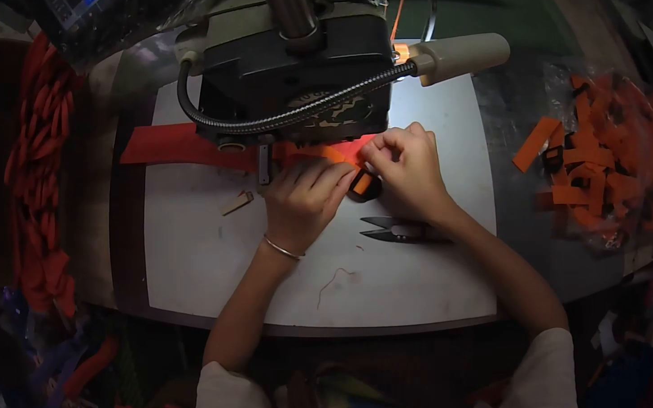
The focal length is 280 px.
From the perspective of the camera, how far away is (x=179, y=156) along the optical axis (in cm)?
39.6

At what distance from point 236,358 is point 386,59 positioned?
0.358m

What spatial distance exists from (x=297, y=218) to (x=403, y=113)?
202mm

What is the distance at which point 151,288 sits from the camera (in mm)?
384

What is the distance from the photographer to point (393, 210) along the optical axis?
12.91 inches

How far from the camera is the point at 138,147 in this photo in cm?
41.0

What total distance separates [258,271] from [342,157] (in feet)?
0.550

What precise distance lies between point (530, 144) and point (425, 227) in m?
0.207

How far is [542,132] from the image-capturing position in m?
0.304

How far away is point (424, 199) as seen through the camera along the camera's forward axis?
0.265m

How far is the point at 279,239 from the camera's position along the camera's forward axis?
0.292 m

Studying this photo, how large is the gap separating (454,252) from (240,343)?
0.287 meters

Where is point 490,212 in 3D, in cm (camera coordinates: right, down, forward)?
(21.2, 0.9, 31.1)

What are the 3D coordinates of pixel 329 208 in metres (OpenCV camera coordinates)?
(0.004, 0.004, 0.292)

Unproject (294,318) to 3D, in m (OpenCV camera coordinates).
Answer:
(-0.043, 0.150, 0.338)

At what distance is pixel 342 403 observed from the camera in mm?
249

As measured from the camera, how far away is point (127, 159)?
412 millimetres

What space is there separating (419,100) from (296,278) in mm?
290
